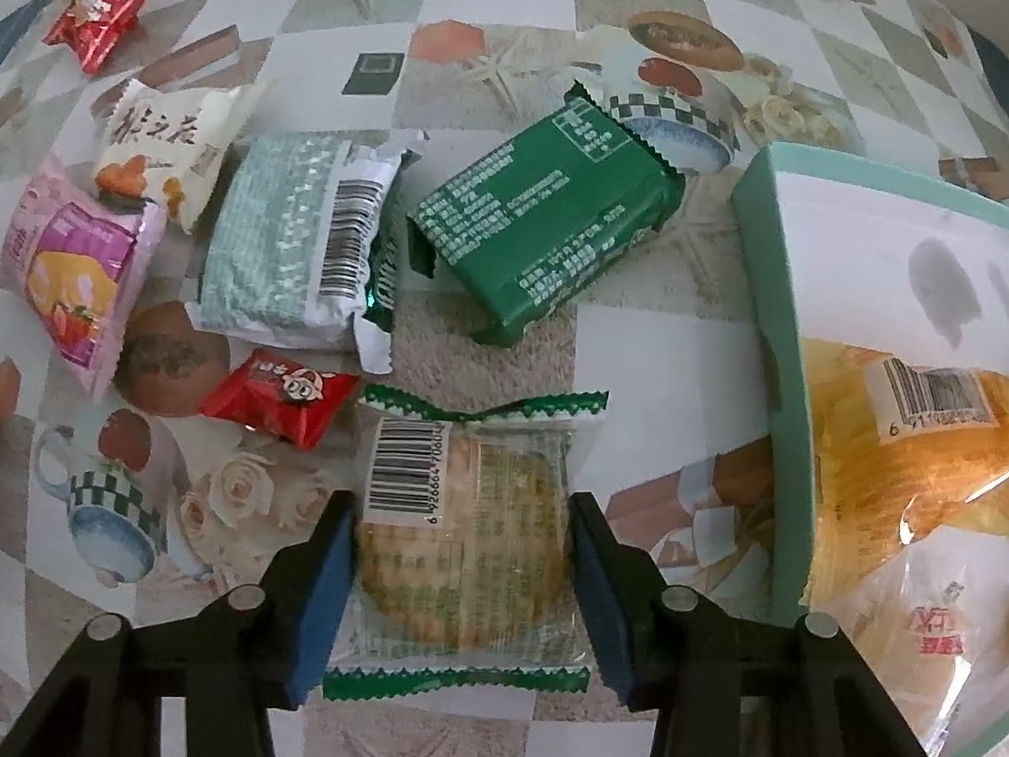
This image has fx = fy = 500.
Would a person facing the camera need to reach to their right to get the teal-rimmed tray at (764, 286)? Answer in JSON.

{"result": "no"}

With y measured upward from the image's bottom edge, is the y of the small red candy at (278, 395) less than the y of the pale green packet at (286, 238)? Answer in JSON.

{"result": "yes"}

